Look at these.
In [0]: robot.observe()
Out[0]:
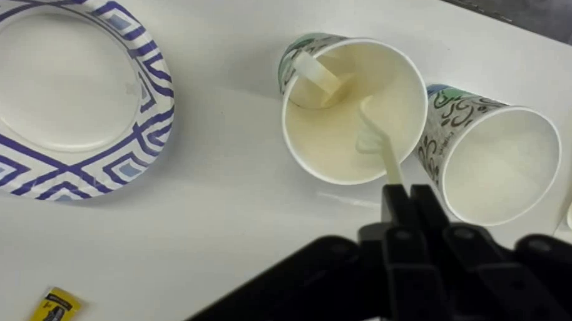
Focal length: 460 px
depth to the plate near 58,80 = 334 mm.
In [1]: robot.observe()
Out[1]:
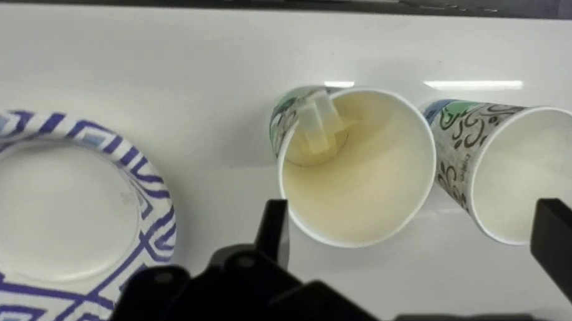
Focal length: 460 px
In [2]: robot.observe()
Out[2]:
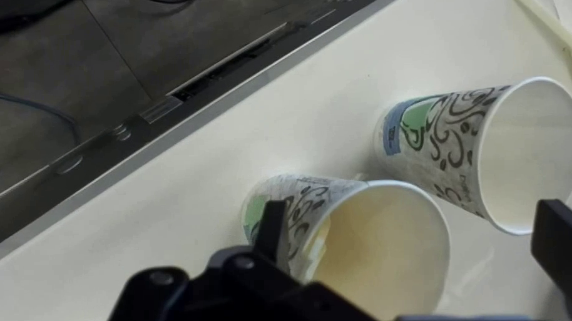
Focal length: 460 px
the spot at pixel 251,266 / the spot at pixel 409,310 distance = 146 mm.
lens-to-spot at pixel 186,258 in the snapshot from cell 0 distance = 415 mm.
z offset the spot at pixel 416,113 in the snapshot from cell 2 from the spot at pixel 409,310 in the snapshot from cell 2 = 57 mm.
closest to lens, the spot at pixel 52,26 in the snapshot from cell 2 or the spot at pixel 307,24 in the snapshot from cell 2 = The spot at pixel 307,24 in the snapshot from cell 2.
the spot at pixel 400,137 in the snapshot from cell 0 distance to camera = 281 mm.
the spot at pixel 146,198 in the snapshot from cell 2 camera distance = 273 mm.
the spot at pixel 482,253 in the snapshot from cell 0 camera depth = 114 mm.
